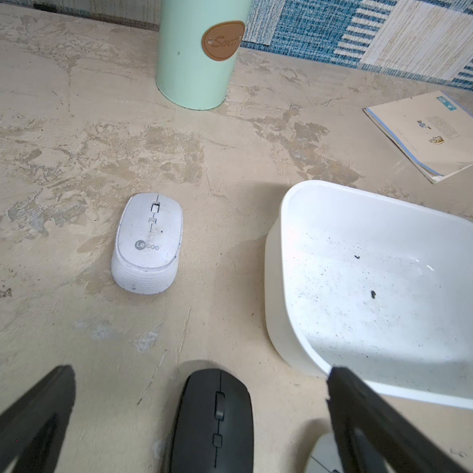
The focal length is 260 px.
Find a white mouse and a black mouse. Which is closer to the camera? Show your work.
White mouse: at (149, 233), depth ≈ 22.8 cm
Black mouse: at (212, 437), depth ≈ 17.2 cm
Compare the depths: 17.2 < 22.8
Answer: black mouse
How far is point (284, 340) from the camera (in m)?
0.20
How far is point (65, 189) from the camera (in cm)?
26.6
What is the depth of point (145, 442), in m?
0.18
